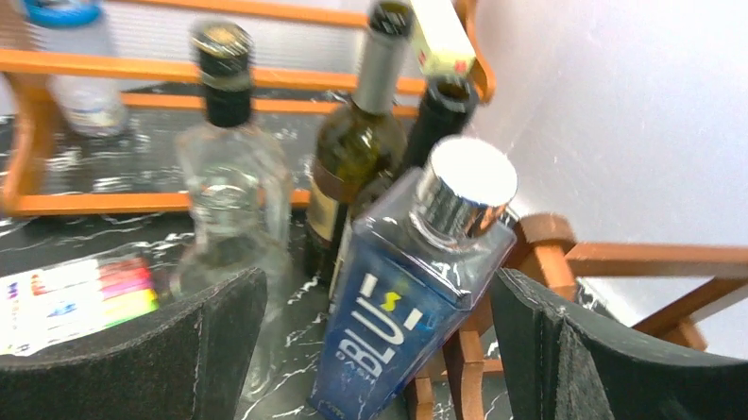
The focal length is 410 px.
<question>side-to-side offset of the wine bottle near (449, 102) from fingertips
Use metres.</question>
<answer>0.033 m right</answer>
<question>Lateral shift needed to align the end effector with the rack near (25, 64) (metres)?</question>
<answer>0.288 m left</answer>
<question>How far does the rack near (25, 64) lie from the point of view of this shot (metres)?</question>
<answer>Roughly 0.323 m</answer>
